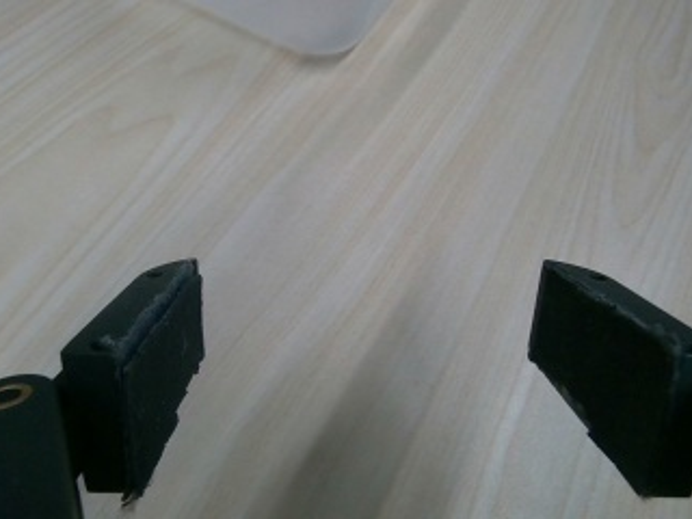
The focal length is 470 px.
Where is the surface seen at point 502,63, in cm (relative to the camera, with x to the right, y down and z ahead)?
(7.0, -8.8, 21.4)

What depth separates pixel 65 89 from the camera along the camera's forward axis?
0.576ft

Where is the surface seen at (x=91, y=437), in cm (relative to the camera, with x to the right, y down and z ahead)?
(-3.6, 2.5, 6.5)

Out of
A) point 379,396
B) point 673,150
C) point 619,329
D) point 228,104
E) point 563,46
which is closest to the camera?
point 619,329

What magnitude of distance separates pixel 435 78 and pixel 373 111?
0.117ft

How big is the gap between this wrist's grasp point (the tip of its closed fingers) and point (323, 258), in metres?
0.046

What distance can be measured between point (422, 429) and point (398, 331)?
1.17 inches

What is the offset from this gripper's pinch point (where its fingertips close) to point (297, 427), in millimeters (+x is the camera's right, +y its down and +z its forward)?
(-19, 40, 19)

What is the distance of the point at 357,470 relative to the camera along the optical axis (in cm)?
13.0

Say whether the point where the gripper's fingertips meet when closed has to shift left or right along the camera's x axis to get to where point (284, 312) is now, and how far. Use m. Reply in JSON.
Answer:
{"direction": "left", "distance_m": 0.024}

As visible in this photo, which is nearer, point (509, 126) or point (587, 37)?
point (509, 126)

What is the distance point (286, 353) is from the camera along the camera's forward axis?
5.58 inches

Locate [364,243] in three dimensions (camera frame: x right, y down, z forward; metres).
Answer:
(0.006, -0.006, 0.163)

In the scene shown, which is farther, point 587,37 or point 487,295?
point 587,37

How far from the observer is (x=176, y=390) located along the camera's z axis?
0.265ft

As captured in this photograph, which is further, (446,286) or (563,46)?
(563,46)

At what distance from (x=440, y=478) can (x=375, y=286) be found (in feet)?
0.197

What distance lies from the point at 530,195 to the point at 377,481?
0.118 meters

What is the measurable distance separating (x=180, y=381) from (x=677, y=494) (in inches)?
3.20

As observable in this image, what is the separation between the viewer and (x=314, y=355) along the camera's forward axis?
0.468ft

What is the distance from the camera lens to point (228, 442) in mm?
128

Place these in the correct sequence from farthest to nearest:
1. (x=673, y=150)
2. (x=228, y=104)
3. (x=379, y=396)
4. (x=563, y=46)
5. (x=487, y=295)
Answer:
(x=563, y=46), (x=673, y=150), (x=228, y=104), (x=487, y=295), (x=379, y=396)

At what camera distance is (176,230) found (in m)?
0.155

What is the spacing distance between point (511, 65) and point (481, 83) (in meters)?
0.020

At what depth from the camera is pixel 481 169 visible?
0.604ft

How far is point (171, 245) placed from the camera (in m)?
0.152

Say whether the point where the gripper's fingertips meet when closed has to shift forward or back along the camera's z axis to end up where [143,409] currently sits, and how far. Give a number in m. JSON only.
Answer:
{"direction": "back", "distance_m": 0.045}
